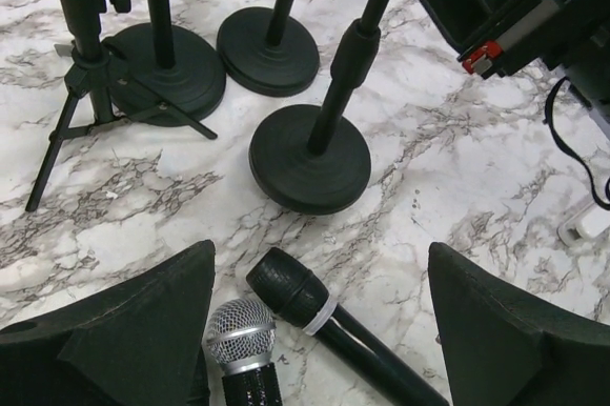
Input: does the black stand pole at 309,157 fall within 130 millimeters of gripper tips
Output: Nope
